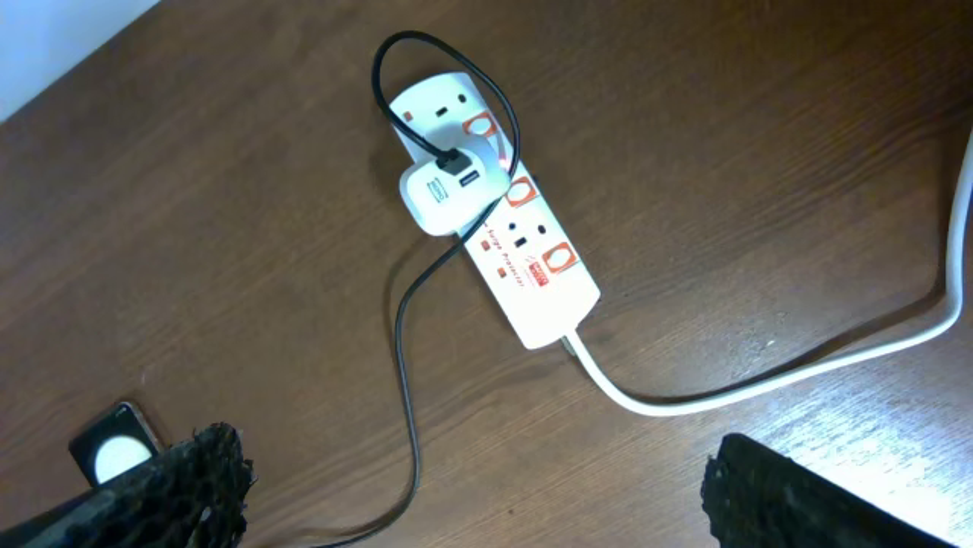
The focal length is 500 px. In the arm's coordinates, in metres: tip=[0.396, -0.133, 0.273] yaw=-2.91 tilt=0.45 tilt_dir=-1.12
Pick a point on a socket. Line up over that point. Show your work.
Socket: at (522, 250)
Going straight down, the gripper lands at: (522, 324)
Error right in the picture ≈ 0.000 m
Error up in the picture ≈ 0.052 m
Picture right, in the arm's axes = (cos(yaw), sin(yaw)) = (cos(-2.91), sin(-2.91)) = (-0.973, -0.230)
Picture up, in the arm's axes = (-sin(yaw), cos(yaw)) = (0.230, -0.973)
Move = error right × picture right + error up × picture up = 0.000 × (-0.973, -0.230) + 0.052 × (0.230, -0.973) = (0.012, -0.051) m
Goal = tip + move = (0.396, -0.133) + (0.012, -0.051) = (0.408, -0.184) m
Length of the move = √(0.012² + (-0.051)²) = 0.052 m
Lined up already (within 0.02 m)? 0.052 ≥ 0.02, so no
